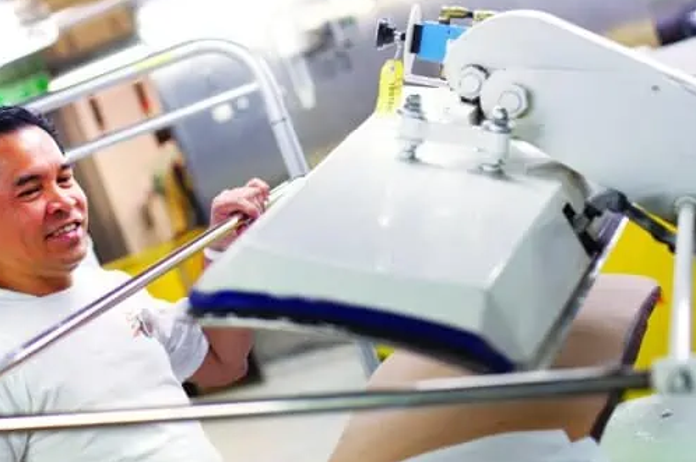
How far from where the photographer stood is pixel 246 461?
4.36 m

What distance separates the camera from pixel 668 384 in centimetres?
75

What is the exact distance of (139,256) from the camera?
5.49 meters

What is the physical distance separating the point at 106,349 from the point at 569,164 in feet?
3.09

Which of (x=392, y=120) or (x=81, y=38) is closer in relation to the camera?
(x=392, y=120)

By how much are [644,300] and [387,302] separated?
0.69m

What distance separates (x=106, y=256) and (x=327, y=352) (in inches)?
55.0

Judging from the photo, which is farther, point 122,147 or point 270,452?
point 122,147

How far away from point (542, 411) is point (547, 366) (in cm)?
19

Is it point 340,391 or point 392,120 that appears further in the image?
point 392,120

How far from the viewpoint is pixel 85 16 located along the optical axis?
3.69m

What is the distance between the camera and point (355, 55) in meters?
5.48

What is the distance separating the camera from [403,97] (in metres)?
1.35

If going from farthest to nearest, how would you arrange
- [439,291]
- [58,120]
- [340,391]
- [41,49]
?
[58,120] > [41,49] > [439,291] > [340,391]

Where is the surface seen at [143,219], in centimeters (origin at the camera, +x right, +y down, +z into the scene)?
(-118, -6, 575)

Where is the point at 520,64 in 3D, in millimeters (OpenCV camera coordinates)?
(204, -197, 1212)

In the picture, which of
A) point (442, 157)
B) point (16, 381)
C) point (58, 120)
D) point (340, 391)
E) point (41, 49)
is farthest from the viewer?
point (58, 120)

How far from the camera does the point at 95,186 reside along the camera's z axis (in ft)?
18.7

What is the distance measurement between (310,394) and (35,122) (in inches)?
46.2

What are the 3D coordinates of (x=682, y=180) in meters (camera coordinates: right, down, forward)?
(0.38, -0.06, 1.19)

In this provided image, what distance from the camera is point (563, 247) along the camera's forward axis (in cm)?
116

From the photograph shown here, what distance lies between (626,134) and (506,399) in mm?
522

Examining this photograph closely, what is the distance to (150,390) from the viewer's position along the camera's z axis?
181 cm
